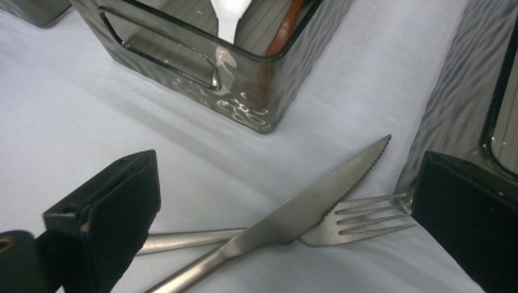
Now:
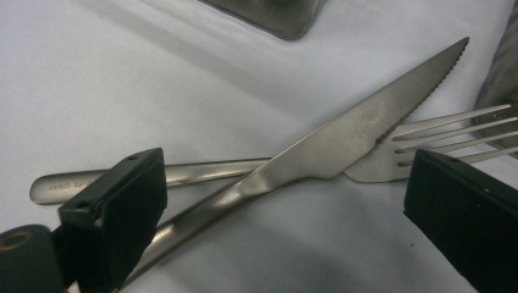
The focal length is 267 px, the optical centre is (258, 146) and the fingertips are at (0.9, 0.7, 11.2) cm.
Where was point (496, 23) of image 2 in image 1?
[415, 119]
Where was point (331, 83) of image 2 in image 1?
[293, 167]
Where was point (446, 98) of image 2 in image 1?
[376, 180]
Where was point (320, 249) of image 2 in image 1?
out of view
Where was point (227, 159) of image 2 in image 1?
[214, 228]
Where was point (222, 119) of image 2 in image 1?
[211, 196]
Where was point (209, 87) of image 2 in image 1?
[203, 170]
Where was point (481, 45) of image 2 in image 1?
[405, 136]
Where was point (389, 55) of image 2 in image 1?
[336, 145]
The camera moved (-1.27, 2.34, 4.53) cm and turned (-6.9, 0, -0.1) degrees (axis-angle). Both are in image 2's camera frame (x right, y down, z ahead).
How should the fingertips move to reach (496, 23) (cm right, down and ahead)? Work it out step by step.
Match in image 1: (415, 119)
Lens distortion: small
With the camera's turn undone = (415, 119) rotated by (6.9, 0, 0.1) degrees = (418, 86)
Shift in x = 418 − 496 = -78 px
Pixels from centre = 418 − 258 = 160 px
Depth = (focal length × move right − pixels from centre × move ahead) / shift = (267 × (-1.27) − 160 × 4.53) / (-78) = (-339.09 − 724.8) / (-78) = -1063.89 / (-78) = 13.6 cm
Right of the camera = (x − centre x) × depth / focal length = (496 − 258) × 13.6 / 267 = 12.1 cm
Down from the camera = (y − centre y) × depth / focal length = (23 − 146) × 13.6 / 267 = -6.3 cm
Offset = (right, down, depth) − fingertips = (12.1, -6.3, 13.6) − (0.9, 0.7, 11.2) = (11.2, -7.0, 2.4) cm
Between the fingers? no
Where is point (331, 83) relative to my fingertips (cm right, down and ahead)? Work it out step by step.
Match in image 1: (293, 167)
Lens distortion: small
With the camera's turn undone = (293, 167) rotated by (6.9, 0, 0.1) degrees = (293, 135)
Shift in y = 135 − 83 = 52 px
Pixels from centre = 135 − 146 = -11 px
Depth = (focal length × move down − pixels from centre × move ahead) / shift = (267 × 2.34 − (-11) × 4.53) / 52 = (624.78 − (-49.83)) / 52 = 674.61 / 52 = 13.0 cm
Right of the camera = (x − centre x) × depth / focal length = (331 − 258) × 13.0 / 267 = 3.6 cm
Down from the camera = (y − centre y) × depth / focal length = (83 − 146) × 13.0 / 267 = -3.1 cm
Offset = (right, down, depth) − fingertips = (3.6, -3.1, 13.0) − (0.9, 0.7, 11.2) = (2.7, -3.8, 1.8) cm
Between the fingers? no
